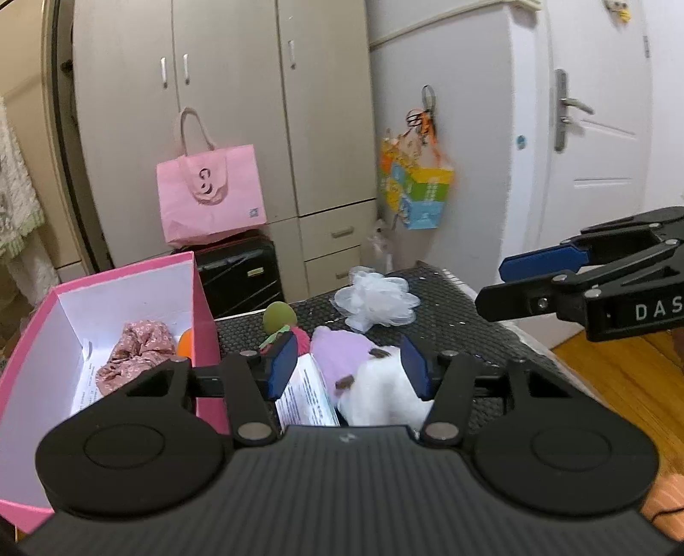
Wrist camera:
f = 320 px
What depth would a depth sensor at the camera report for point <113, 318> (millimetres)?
314 millimetres
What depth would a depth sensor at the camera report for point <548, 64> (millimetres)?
546 millimetres
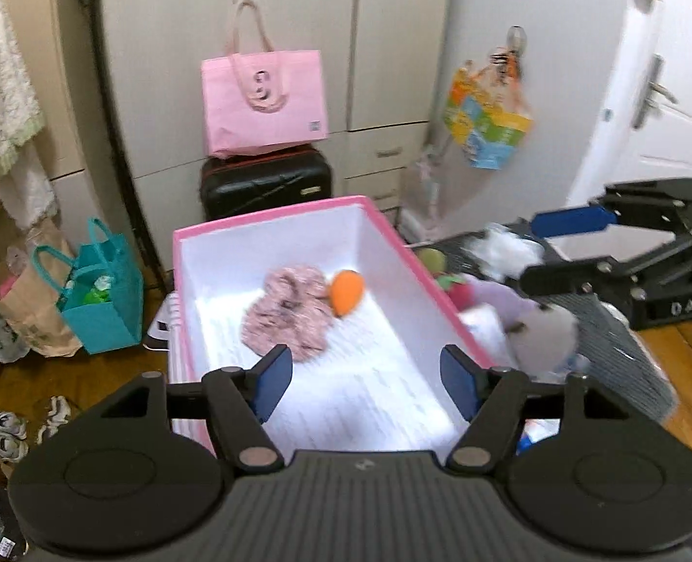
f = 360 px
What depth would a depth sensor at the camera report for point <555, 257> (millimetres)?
497 millimetres
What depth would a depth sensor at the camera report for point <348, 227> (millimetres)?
407 millimetres
